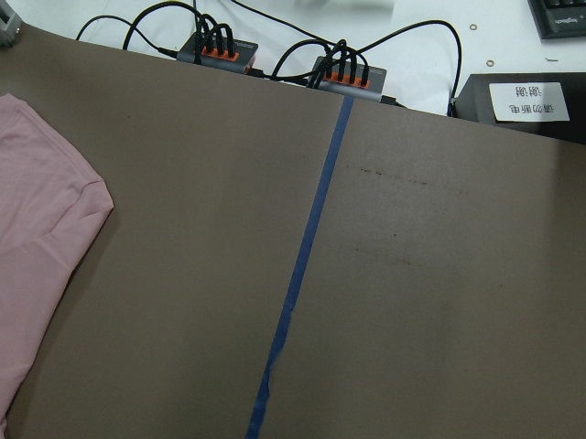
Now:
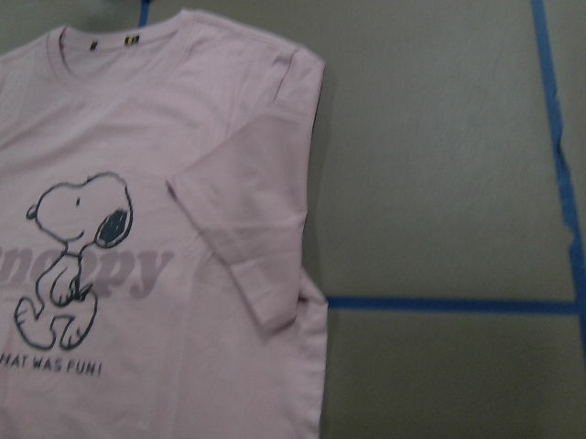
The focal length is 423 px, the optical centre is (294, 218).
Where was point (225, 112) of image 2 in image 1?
[3, 225]
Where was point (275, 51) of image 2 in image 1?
[73, 175]
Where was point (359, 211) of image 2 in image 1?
[78, 379]
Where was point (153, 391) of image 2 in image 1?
out of view
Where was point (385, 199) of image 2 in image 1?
[106, 375]
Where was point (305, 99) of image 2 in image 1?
[79, 240]
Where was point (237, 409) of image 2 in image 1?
out of view
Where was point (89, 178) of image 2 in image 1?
out of view
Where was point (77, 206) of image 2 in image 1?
out of view
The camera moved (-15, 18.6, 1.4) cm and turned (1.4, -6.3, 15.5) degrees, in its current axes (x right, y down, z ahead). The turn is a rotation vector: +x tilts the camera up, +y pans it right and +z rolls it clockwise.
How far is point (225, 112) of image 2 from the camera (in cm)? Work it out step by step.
Same point in image 1: (3, 225)
Lens distortion: small
Corrected for the turn = (3, 225) rotated by (-1.4, 6.3, -15.5) degrees = (78, 301)
Disparity in y = 301 - 112 = 189 px
Pixels from centre = 301 - 218 = 83 px
Depth = (focal length * move down - pixels from centre * move ahead) / disparity = (423 * 18.6 - 83 * 1.4) / 189 = (7867.8 - 116.2) / 189 = 7751.6 / 189 = 41.0 cm
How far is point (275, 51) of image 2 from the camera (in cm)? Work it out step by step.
Same point in image 1: (73, 175)
Lens distortion: small
Corrected for the turn = (73, 175) rotated by (-1.4, 6.3, -15.5) degrees = (127, 239)
Disparity in y = 239 - 51 = 188 px
Pixels from centre = 239 - 218 = 21 px
Depth = (focal length * move down - pixels from centre * move ahead) / disparity = (423 * 18.6 - 21 * 1.4) / 188 = (7867.8 - 29.4) / 188 = 7838.4 / 188 = 41.7 cm
